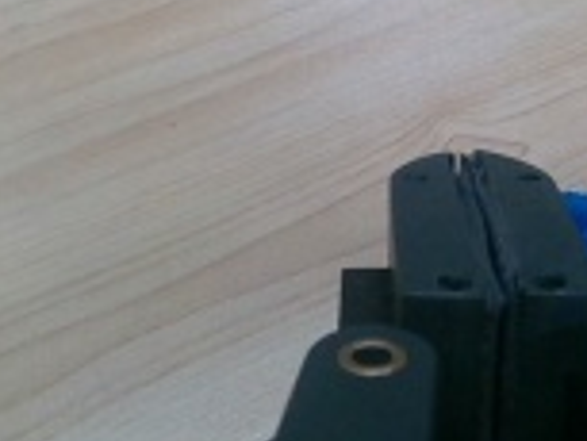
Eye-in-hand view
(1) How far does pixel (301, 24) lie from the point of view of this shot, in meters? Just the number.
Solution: 0.232
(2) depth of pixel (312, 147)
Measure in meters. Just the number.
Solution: 0.210
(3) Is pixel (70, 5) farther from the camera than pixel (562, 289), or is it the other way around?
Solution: pixel (70, 5)
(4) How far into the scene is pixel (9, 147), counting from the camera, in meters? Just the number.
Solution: 0.210
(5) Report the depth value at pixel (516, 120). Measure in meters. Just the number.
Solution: 0.214
